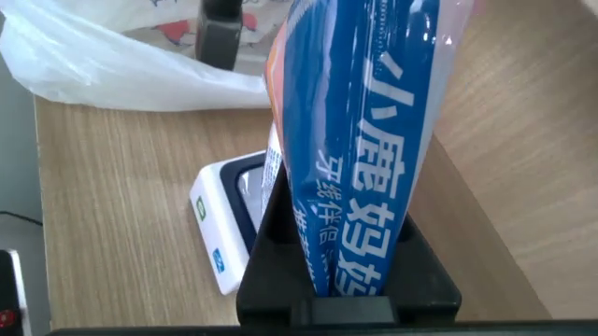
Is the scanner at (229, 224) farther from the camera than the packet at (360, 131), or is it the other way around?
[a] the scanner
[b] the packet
[a] the scanner
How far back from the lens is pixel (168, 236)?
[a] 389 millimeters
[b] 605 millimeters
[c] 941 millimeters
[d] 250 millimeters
[d] 250 millimeters
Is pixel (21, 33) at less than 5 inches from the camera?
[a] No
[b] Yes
[a] No
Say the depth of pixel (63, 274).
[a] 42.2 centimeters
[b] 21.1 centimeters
[b] 21.1 centimeters
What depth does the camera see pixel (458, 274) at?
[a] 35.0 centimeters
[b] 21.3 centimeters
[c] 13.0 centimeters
[a] 35.0 centimeters
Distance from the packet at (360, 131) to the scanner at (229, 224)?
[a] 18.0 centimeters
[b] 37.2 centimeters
[a] 18.0 centimeters
